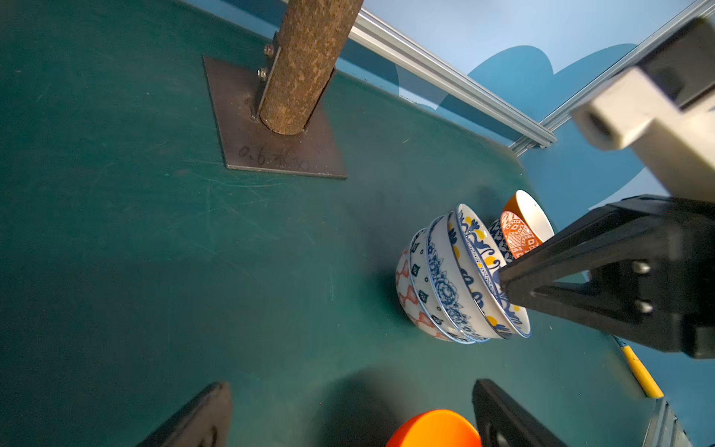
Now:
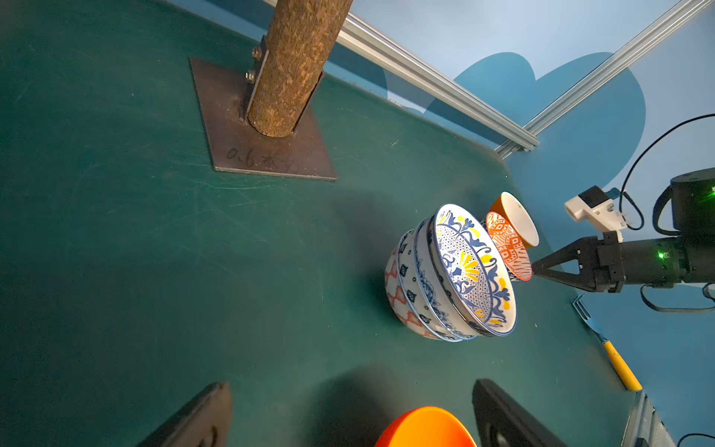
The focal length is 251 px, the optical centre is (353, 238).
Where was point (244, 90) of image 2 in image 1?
[256, 87]
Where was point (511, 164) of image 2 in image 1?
[526, 162]
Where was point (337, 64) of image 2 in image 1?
[349, 60]
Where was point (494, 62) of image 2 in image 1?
[511, 56]
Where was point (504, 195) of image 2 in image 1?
[519, 193]
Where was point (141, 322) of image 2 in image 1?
[155, 318]
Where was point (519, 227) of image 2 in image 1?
[535, 227]
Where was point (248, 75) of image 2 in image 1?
[260, 72]
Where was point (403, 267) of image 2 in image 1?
[415, 267]
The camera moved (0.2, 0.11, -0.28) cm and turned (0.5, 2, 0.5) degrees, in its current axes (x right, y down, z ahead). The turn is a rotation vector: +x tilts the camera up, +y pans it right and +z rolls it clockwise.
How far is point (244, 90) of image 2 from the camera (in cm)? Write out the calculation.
Match in image 1: (256, 87)
Lens distortion: small, but non-square pixels can throw off triangulation
Depth by eye ≈ 28.5 cm
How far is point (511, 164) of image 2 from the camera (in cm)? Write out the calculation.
Match in image 1: (526, 162)
Lens distortion: small
Corrected for the turn = (526, 162) rotated by (-0.5, -2, -0.5) degrees = (512, 165)
Parallax in x = 512 - 511 = 1 px, too small to triangulate
Depth by eye ≈ 76.5 cm
